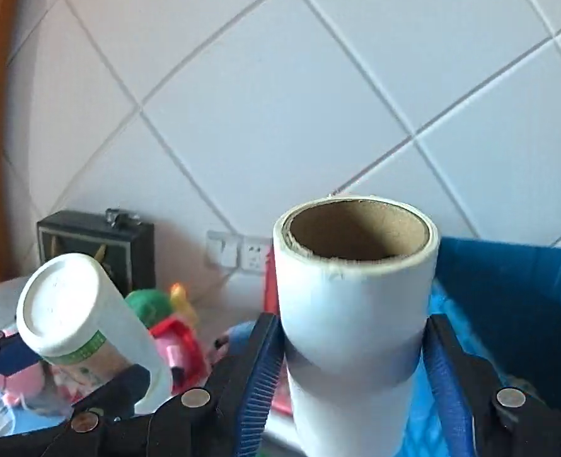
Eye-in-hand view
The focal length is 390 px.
what is distance of the spot at pixel x=262, y=144 to the camera
A) 129.9 cm
B) 77.5 cm
C) 217.9 cm
D) 46.2 cm
B
Please estimate how far the spot at pixel x=129, y=318 lies from the spot at pixel x=122, y=108.
A) 40.6 cm
B) 75.2 cm
C) 139.1 cm
D) 257.5 cm
B
What's the range from the camera to the spot at pixel x=40, y=93?
A) 137.5 cm
B) 80.0 cm
C) 46.5 cm
B
Estimate how far from the lens the spot at pixel x=122, y=108 is.
A) 78.8 cm
B) 145.7 cm
C) 42.6 cm
A
Find the distance between the spot at pixel x=129, y=318 and the camera.
A) 26.3 cm
B) 16.2 cm
B
Find out if the spot at pixel x=87, y=93 is farther than 200 cm from the camera
A) No
B) Yes
A
